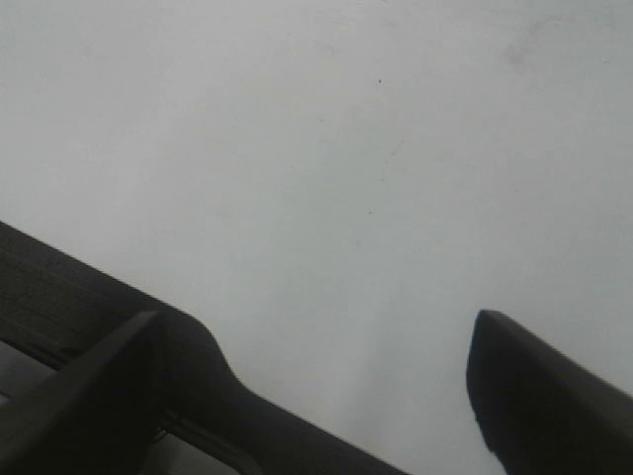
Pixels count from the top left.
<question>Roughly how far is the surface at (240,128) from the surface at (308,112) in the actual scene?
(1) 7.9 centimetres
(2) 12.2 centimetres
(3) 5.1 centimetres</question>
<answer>(3) 5.1 centimetres</answer>
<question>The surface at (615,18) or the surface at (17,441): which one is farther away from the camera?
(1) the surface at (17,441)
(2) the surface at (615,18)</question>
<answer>(2) the surface at (615,18)</answer>
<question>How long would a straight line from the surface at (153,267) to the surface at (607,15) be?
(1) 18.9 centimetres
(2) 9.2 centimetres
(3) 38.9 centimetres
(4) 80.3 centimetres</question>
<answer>(3) 38.9 centimetres</answer>
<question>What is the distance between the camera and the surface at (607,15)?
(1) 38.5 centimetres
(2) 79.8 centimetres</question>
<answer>(1) 38.5 centimetres</answer>
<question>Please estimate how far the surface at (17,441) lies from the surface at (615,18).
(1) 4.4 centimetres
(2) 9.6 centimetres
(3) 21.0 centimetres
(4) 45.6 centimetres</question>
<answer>(4) 45.6 centimetres</answer>
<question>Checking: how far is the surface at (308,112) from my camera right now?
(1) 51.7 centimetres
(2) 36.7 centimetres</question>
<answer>(2) 36.7 centimetres</answer>
